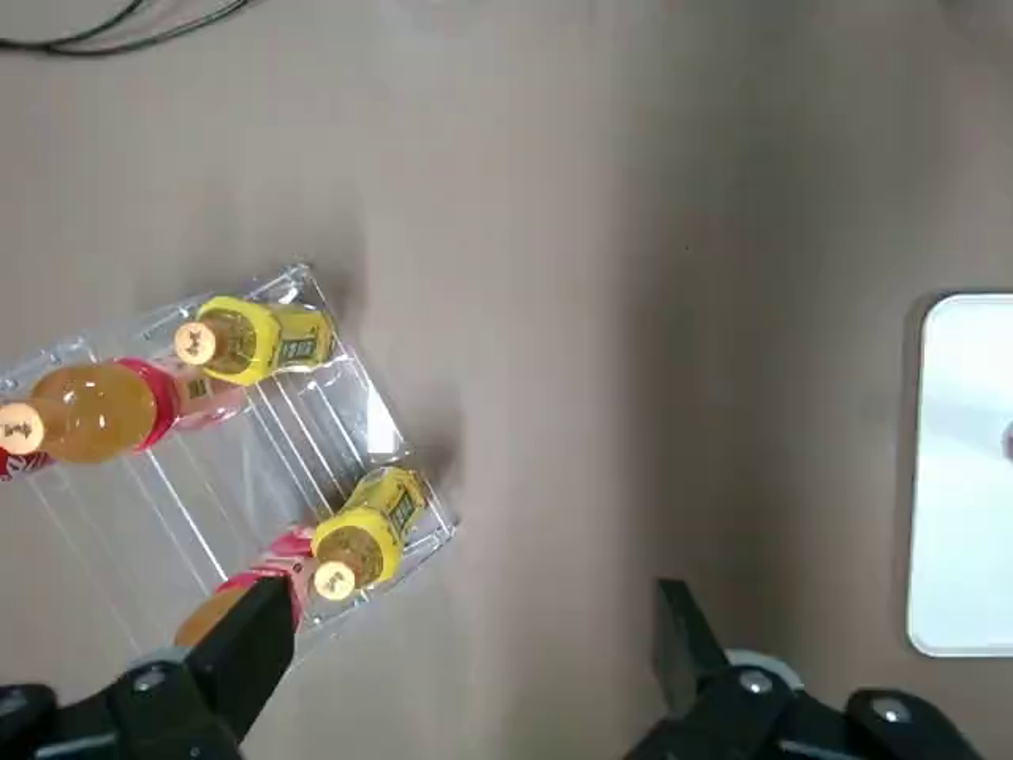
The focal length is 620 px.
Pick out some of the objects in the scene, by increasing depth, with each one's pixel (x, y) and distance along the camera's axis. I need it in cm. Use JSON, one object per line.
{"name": "yellow label bottle", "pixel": [236, 341], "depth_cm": 42.7}
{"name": "yellow label bottle", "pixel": [361, 547], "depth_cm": 45.0}
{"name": "pink label bottle", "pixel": [198, 399], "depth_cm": 46.2}
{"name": "white tray", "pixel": [961, 562], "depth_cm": 62.9}
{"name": "clear plastic tray", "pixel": [155, 531], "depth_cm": 64.3}

